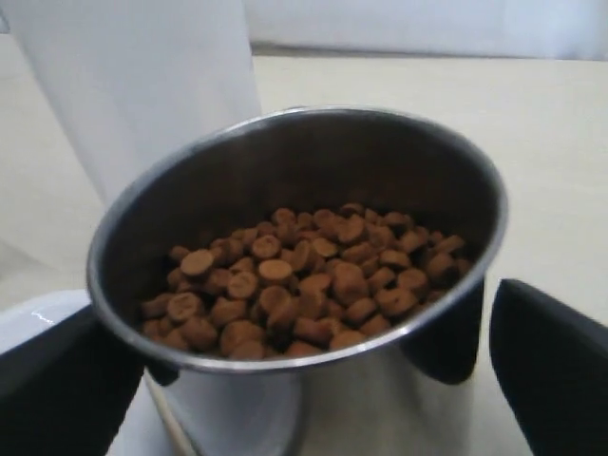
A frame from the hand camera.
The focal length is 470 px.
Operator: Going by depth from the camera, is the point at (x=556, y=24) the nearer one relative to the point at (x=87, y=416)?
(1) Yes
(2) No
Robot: 2
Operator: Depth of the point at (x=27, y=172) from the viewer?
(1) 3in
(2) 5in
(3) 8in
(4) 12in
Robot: 4
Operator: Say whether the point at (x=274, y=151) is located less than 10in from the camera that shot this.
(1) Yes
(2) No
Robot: 1
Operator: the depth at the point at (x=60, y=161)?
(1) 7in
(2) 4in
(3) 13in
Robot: 3
